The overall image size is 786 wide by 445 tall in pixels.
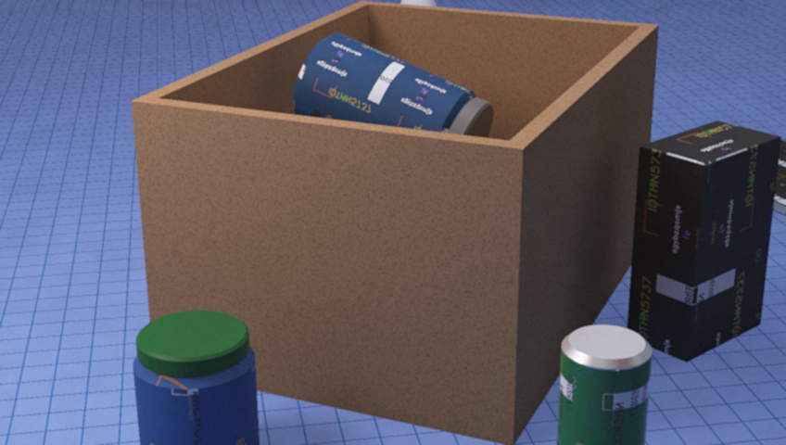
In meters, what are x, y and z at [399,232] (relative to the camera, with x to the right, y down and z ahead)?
(0.005, 0.007, 0.863)

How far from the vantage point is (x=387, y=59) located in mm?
1043

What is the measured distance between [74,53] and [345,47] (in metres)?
1.063

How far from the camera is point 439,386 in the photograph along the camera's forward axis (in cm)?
89.3

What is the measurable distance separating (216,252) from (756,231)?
0.435 m

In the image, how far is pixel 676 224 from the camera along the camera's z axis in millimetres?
975

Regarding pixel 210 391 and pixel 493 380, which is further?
pixel 493 380

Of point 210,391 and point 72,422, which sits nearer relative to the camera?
point 210,391

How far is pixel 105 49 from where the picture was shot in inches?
79.35

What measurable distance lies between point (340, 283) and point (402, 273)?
2.01 inches

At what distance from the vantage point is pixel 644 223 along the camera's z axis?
99.8 centimetres

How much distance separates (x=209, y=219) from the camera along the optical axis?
926mm

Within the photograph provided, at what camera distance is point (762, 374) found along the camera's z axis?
98.3cm

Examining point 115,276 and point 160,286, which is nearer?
point 160,286

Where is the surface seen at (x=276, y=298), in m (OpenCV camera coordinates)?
(-0.086, 0.056, 0.925)

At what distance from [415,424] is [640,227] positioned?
24.8 centimetres

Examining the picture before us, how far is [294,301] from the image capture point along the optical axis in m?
0.920
